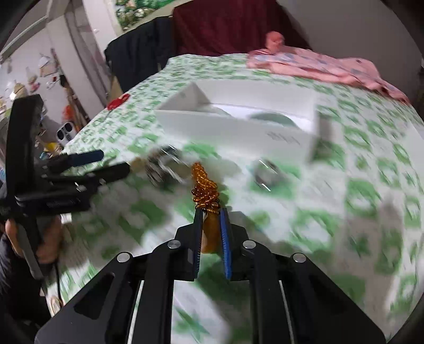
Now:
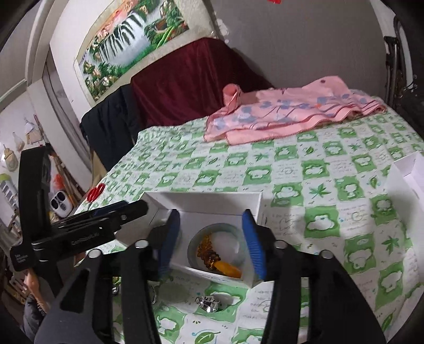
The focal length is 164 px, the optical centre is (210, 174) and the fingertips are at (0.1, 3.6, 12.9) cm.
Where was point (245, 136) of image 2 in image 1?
[288, 69]
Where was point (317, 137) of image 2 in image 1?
[350, 91]
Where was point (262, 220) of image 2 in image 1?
[314, 117]
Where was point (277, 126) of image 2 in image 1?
[317, 70]
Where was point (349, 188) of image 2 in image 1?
[376, 128]
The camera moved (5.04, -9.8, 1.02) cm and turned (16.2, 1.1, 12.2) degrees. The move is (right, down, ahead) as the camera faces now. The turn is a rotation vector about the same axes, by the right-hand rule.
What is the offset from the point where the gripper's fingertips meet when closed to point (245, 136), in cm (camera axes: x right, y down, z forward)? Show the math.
Match in image 1: (288, 69)
Lens distortion: too large to triangulate
Estimated depth ≈ 33.1 cm
Right of the camera ≈ 7.2 cm
Down from the camera ≈ -8.0 cm
Offset = (right, down, depth) − fingertips = (7.2, -8.0, 33.1) − (0.1, 3.6, 12.9) = (7.1, -11.6, 20.2) cm
Between the fingers? no
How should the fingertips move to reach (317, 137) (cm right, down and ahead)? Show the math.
Match in image 1: (350, 91)
Lens distortion: too large to triangulate
Estimated depth ≈ 26.2 cm
Right of the camera ≈ 20.6 cm
Down from the camera ≈ -7.1 cm
Offset = (right, down, depth) − fingertips = (20.6, -7.1, 26.2) − (0.1, 3.6, 12.9) = (20.5, -10.7, 13.3) cm
Between the fingers? no
